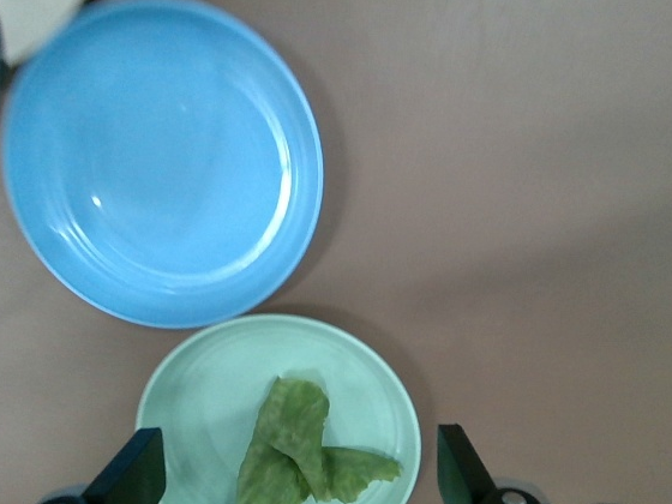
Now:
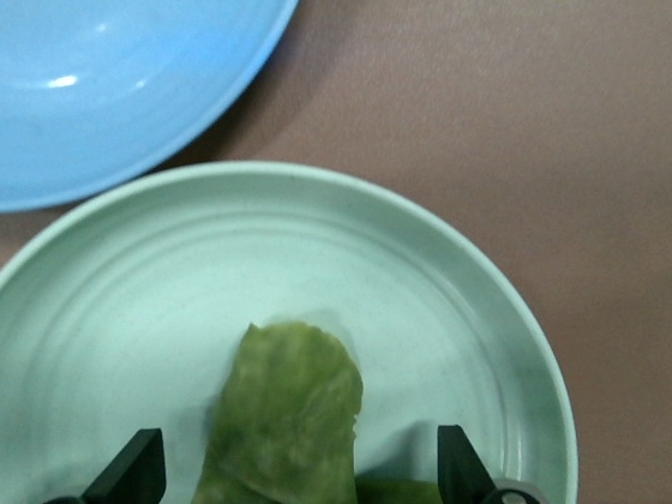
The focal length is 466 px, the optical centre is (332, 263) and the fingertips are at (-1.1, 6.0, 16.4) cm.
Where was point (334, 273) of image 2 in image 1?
[318, 353]
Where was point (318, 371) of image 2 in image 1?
[307, 400]
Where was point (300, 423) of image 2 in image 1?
[298, 422]
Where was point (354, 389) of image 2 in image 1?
[324, 406]
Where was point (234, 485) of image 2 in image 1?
[267, 446]
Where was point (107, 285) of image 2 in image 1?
[211, 351]
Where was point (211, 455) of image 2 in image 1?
[257, 431]
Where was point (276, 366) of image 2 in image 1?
[288, 398]
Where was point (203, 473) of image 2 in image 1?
[252, 439]
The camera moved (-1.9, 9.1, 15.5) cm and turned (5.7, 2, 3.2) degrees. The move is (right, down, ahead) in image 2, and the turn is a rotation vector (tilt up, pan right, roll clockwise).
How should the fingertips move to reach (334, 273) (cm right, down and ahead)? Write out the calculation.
In image 1: (318, 353)
Lens distortion: small
With the camera's turn undone = (318, 353) rotated by (-5.7, -2, -3.2) degrees = (308, 403)
Shift in y = 403 - 273 = 130 px
Pixels from centre = 403 - 263 = 140 px
Depth = (focal length × move down - pixels from centre × move ahead) / shift = (466 × 9.1 - 140 × 15.5) / 130 = (4240.6 - 2170) / 130 = 2070.6 / 130 = 15.9 cm
Right of the camera = (x - centre x) × depth / focal length = (334 - 332) × 15.9 / 466 = 0.1 cm
Down from the camera = (y - centre y) × depth / focal length = (273 - 263) × 15.9 / 466 = 0.3 cm
From the fingertips = (right, down, depth) - fingertips = (0.1, 0.3, 15.9) - (-1.1, 6.0, 16.4) = (1.2, -5.7, -0.5) cm
Between the fingers? no
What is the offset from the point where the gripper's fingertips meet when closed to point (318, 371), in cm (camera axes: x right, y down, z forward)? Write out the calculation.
In image 1: (307, 400)
Lens distortion: small
With the camera's turn undone = (307, 400) rotated by (-5.7, -2, -3.2) degrees = (299, 454)
Shift in y = 454 - 371 = 83 px
Pixels from centre = 454 - 263 = 191 px
Depth = (focal length × move down - pixels from centre × move ahead) / shift = (466 × 9.1 - 191 × 15.5) / 83 = (4240.6 - 2960.5) / 83 = 1280.1 / 83 = 15.4 cm
Right of the camera = (x - centre x) × depth / focal length = (318 - 332) × 15.4 / 466 = -0.5 cm
Down from the camera = (y - centre y) × depth / focal length = (371 - 263) × 15.4 / 466 = 3.6 cm
From the fingertips = (right, down, depth) - fingertips = (-0.5, 3.6, 15.4) - (-1.1, 6.0, 16.4) = (0.6, -2.4, -1.0) cm
Between the fingers? no
